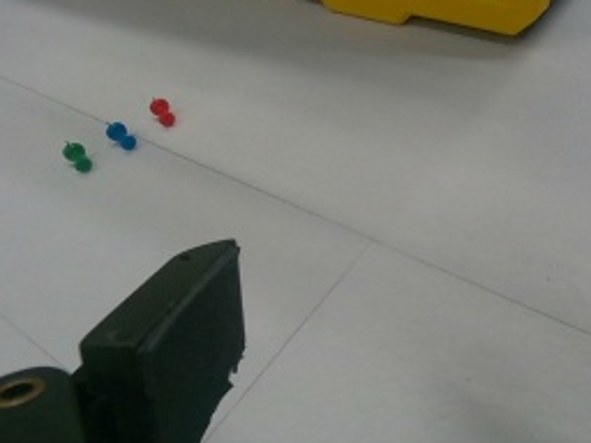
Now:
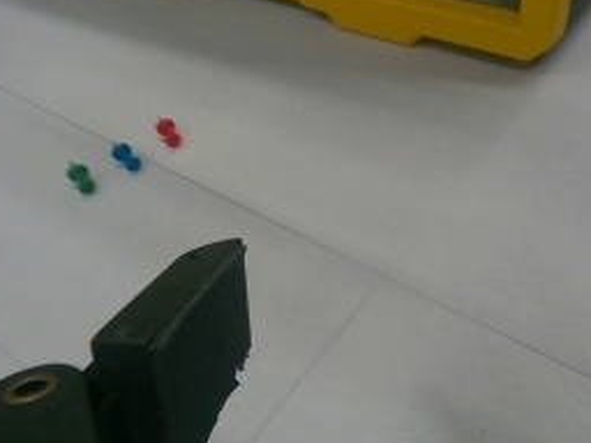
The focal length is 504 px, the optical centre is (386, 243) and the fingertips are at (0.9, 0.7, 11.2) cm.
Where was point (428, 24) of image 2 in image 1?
[416, 2]
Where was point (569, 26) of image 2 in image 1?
out of view
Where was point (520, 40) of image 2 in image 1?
[506, 14]
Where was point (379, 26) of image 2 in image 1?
[368, 6]
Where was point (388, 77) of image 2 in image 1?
[378, 55]
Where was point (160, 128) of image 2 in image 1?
[154, 108]
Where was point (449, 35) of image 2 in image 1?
[436, 13]
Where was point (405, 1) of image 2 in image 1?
out of view
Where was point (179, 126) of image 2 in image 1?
[173, 106]
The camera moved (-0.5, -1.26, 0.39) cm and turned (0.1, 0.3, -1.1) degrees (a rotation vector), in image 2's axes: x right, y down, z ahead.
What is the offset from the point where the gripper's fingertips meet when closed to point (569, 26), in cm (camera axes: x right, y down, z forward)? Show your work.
Match in image 1: out of view, so can't triangulate
Estimated depth ≈ 27.8 cm
Right of the camera = (x - centre x) * depth / focal length = (569 - 386) * 27.8 / 504 = 10.1 cm
Down from the camera = (y - centre y) * depth / focal length = (26 - 243) * 27.8 / 504 = -12.0 cm
From the fingertips = (right, down, depth) - fingertips = (10.1, -12.0, 27.8) - (0.9, 0.7, 11.2) = (9.2, -12.7, 16.6) cm
Between the fingers? no
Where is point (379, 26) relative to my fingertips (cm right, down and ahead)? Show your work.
Match in image 1: (368, 6)
Lens distortion: small
Corrected for the turn = (368, 6) rotated by (-0.1, -0.3, 1.1) degrees = (370, 7)
Parallax in y = 7 - 26 = -19 px
Pixels from centre = 7 - 243 = -236 px
Depth = (focal length * move down - pixels from centre * move ahead) / parallax = (504 * (-1.26) - (-236) * 0.39) / (-19) = (-635.04 - (-92.04)) / (-19) = -543 / (-19) = 28.6 cm
Right of the camera = (x - centre x) * depth / focal length = (379 - 386) * 28.6 / 504 = -0.4 cm
Down from the camera = (y - centre y) * depth / focal length = (26 - 243) * 28.6 / 504 = -12.3 cm
From the fingertips = (right, down, depth) - fingertips = (-0.4, -12.3, 28.6) - (0.9, 0.7, 11.2) = (-1.3, -13.0, 17.4) cm
Between the fingers? no
